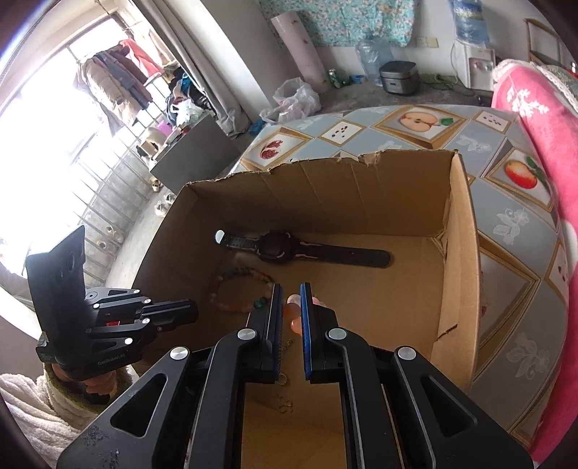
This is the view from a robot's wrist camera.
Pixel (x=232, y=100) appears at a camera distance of 147.0 cm.
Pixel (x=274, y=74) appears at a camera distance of 139.1 cm.
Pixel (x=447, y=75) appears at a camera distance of 105.0 cm.
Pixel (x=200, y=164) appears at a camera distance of 134.3 cm.
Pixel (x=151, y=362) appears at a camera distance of 17.2 cm.
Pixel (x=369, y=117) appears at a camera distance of 35.1 cm.
